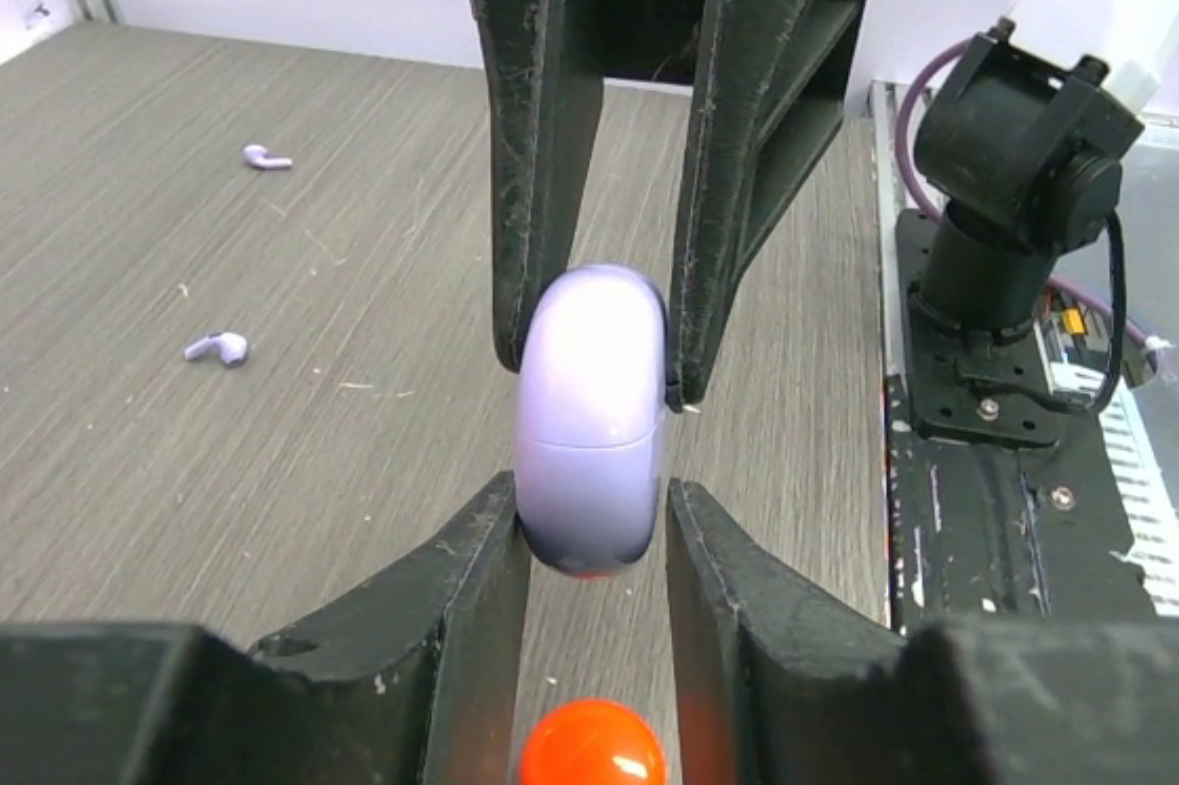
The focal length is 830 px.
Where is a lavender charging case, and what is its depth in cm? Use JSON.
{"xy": [594, 360], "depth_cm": 11.6}
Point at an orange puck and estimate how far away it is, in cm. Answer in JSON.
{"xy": [594, 767], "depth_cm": 27.0}
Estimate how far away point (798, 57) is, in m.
0.139
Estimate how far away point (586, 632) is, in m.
0.327
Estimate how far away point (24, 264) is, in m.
0.482
